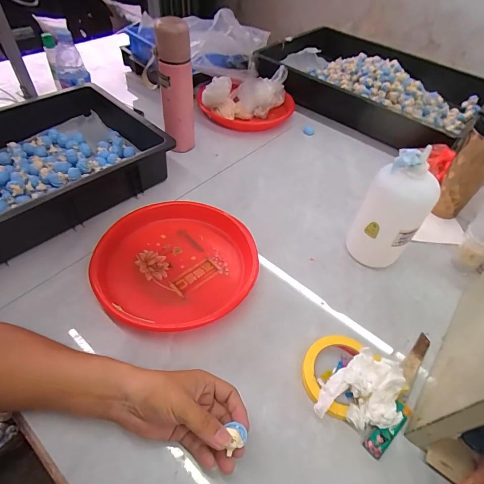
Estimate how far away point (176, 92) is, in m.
0.65
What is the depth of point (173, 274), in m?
0.52
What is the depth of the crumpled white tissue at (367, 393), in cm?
41.9
